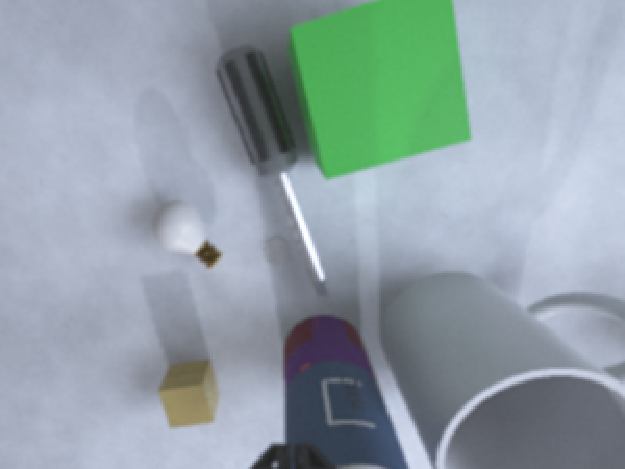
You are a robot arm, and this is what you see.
**The coin at x=276, y=251 is the target. How far do I shift sideways and vertically to align?
[1] left by 0.5cm and up by 2.3cm
[2] left by 0.5cm and down by 2.3cm**
1

**Which way is the can at x=346, y=420 from the fingertips, left or right, and how far?
[1] left by 2.5cm
[2] right by 2.5cm**
2

**left or right of the jaws: the bulb at x=182, y=232
[1] left
[2] right**
1

**Left or right: where is the screwdriver at x=267, y=140 relative to the jaws?
[1] right
[2] left**
2

**how far is the hand from the block at x=382, y=80 at the finger tips
[1] 14.6cm
[2] 21.3cm**
1

**I need the distance between the fingertips and the mug at x=528, y=428.
[1] 17.4cm
[2] 101.2cm
[3] 31.2cm
[4] 56.2cm**
1

